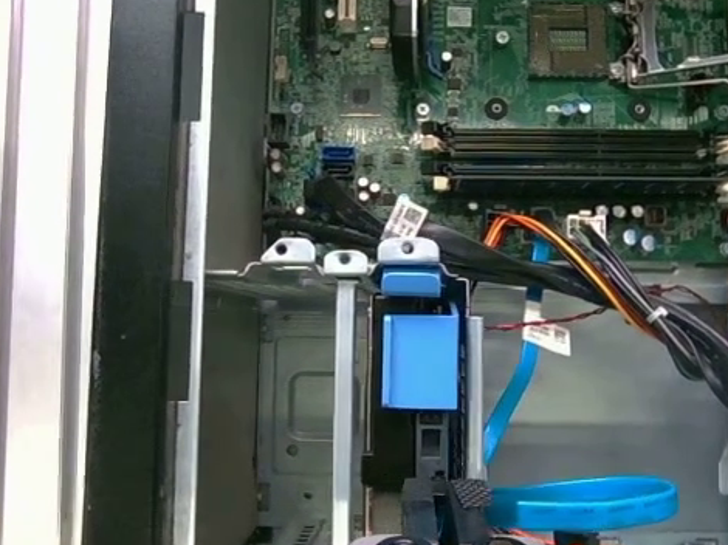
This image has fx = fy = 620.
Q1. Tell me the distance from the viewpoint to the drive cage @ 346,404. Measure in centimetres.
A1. 17.5 centimetres

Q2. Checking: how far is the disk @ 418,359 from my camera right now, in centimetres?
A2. 17.2 centimetres

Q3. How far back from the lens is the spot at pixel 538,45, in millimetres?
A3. 319 millimetres

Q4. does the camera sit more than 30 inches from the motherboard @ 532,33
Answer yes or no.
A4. no

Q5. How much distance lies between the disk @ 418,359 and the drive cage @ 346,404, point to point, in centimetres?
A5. 2.4 centimetres

